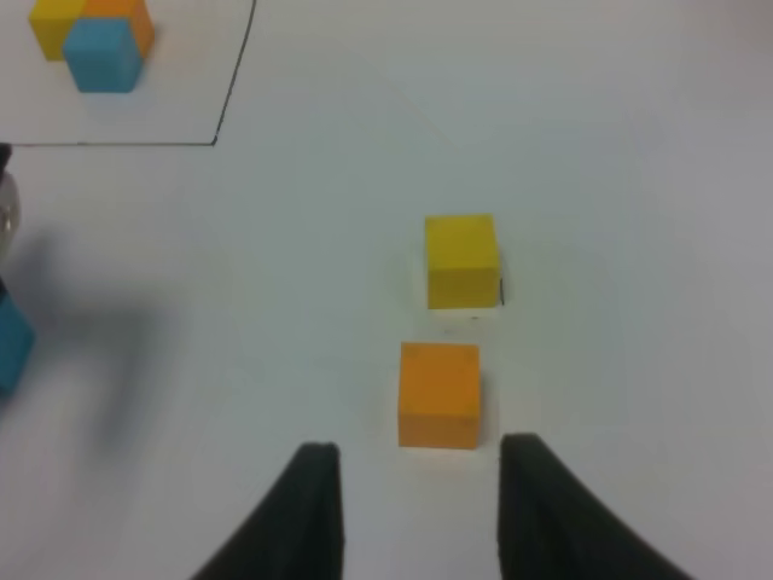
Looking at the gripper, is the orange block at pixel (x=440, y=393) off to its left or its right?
right
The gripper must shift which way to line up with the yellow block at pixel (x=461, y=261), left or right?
right
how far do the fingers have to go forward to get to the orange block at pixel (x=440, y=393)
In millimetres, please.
~215 millimetres
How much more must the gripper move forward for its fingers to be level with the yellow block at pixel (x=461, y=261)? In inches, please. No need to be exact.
~11 inches
